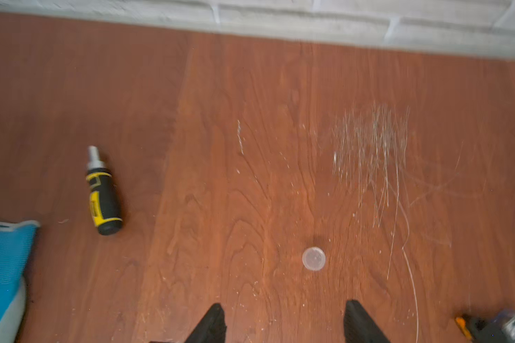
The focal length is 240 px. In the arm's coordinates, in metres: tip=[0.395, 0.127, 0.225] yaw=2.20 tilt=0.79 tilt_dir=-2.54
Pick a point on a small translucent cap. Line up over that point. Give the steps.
Small translucent cap: pixel (313, 257)
Where the gripper would land: (278, 281)
Gap right in the image ≈ 0.045 m
Gap up in the image ≈ 0.026 m
Image right, in the arm's axes = (cos(yaw), sin(yaw)) = (cos(2.20), sin(2.20)) = (-0.589, 0.808)
Image up, in the arm's axes = (-sin(yaw), cos(yaw)) = (-0.808, -0.589)
Move = gap right × image right + gap up × image up = 0.045 × (-0.589, 0.808) + 0.026 × (-0.808, -0.589) = (-0.048, 0.021) m
Target = tip + move = (0.395, 0.127) + (-0.048, 0.021) = (0.347, 0.148) m
Distance to move = √((-0.048)² + 0.021²) = 0.052 m
Lined up already (within 0.02 m)? 0.052 ≥ 0.02, so no
